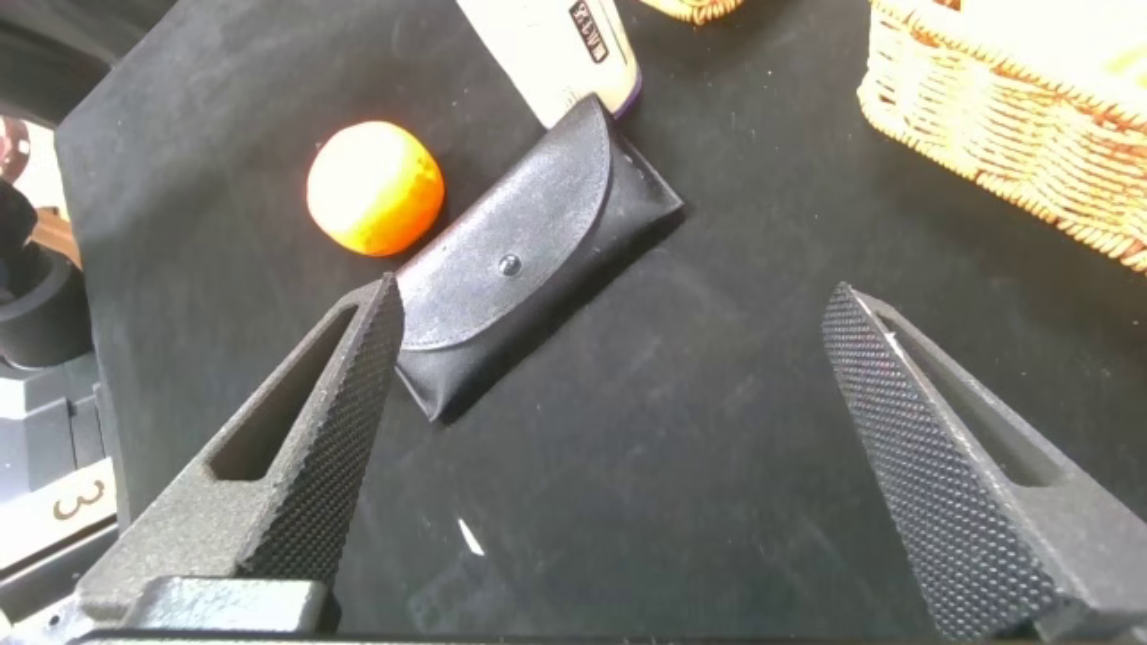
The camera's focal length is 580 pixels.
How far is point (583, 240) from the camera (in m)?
0.267
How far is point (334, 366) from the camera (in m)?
0.114
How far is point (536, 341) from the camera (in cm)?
28.5
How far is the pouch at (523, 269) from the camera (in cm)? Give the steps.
Actual span ≈ 6.7 cm
Endpoints: (470, 208), (559, 311)
Apparent span = √((559 − 470)² + (311 − 208)²) = 136 px
Depth = focal length × actual span / apparent span = 580 × 6.7 / 136 = 28.6 cm
